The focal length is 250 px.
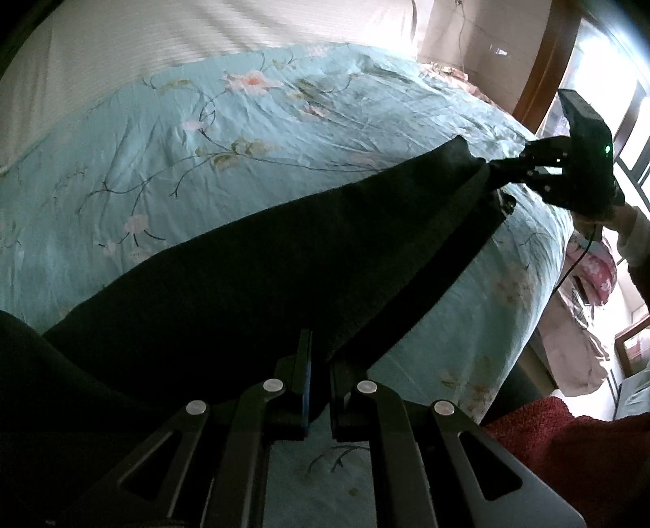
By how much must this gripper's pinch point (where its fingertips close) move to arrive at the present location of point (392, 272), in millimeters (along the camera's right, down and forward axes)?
(45, -34, 22)

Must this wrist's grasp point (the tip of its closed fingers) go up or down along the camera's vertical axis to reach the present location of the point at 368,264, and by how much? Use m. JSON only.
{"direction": "up", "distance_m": 0.039}

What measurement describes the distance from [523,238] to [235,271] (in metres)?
0.32

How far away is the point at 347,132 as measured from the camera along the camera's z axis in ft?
1.03

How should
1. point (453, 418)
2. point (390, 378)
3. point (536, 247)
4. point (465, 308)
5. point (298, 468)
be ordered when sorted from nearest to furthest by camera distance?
1. point (453, 418)
2. point (298, 468)
3. point (390, 378)
4. point (465, 308)
5. point (536, 247)

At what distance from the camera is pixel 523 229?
24.1 cm

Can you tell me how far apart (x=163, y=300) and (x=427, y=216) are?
19.5 centimetres

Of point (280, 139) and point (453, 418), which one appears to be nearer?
point (453, 418)

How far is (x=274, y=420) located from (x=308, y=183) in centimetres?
23.0

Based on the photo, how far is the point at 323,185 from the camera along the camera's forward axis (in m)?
0.25

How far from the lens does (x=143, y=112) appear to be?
0.962 ft

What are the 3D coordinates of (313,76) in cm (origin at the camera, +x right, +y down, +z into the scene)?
(-1.8, -42.8, 42.7)

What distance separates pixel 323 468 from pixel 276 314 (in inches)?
4.03

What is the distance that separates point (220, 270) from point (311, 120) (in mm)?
295

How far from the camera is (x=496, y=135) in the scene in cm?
38.1

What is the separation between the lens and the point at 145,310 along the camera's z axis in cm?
12.3

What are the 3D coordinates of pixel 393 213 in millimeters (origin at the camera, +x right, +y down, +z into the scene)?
(54, -45, 182)

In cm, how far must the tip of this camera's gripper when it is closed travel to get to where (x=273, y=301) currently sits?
3.5

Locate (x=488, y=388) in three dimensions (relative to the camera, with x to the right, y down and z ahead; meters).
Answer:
(0.135, 0.094, 0.153)

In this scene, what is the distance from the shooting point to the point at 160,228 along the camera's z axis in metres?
0.20

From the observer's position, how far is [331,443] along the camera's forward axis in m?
0.13

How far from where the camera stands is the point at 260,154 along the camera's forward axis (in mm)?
270

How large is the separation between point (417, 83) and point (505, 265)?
1.824ft

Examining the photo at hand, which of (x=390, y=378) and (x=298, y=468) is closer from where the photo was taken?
(x=298, y=468)

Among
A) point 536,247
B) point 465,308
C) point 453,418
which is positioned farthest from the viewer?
point 536,247

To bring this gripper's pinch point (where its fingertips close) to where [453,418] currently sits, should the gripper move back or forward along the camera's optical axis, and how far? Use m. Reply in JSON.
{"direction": "back", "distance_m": 0.072}
